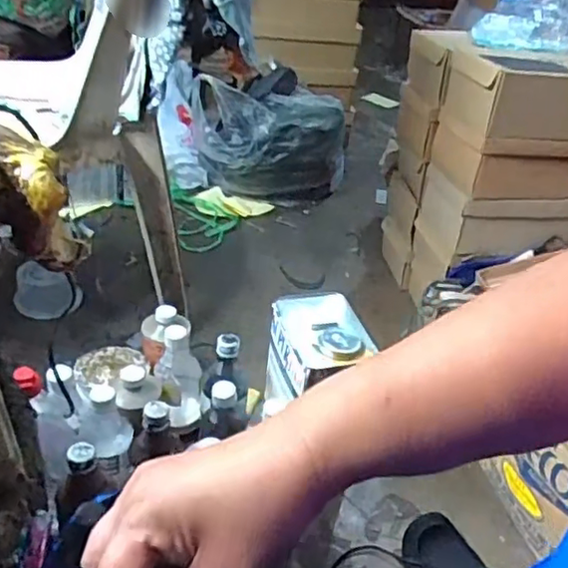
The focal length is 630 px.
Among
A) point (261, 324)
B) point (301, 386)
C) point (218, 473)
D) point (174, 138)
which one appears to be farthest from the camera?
point (174, 138)

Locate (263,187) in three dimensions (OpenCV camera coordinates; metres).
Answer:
(-0.050, -0.241, 1.602)

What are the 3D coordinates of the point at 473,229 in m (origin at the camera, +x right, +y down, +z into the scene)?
(0.326, -0.093, 1.074)

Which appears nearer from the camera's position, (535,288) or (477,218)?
(535,288)

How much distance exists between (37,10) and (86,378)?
1.08 metres

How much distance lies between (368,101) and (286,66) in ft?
2.11

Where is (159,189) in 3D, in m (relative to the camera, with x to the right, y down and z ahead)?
(-0.196, -0.149, 1.023)

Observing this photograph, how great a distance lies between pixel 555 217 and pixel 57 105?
0.84m

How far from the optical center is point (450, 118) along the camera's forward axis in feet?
3.61

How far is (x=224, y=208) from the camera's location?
156.0 cm

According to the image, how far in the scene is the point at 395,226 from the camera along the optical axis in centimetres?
136.2

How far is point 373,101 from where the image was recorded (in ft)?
7.67

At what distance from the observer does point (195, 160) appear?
5.258 feet

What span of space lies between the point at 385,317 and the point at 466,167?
35.7cm

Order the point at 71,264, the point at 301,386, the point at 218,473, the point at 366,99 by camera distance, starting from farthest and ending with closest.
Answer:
the point at 366,99 → the point at 301,386 → the point at 71,264 → the point at 218,473

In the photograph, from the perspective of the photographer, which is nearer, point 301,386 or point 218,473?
point 218,473

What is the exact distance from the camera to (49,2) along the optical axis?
1.58 meters

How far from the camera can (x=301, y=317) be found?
0.86 meters

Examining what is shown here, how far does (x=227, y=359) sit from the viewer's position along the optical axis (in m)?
0.88

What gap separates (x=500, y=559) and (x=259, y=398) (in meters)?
0.43

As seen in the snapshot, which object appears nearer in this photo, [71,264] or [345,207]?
[71,264]

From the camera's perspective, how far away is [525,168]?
3.385 feet

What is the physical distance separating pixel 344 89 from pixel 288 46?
0.714 ft
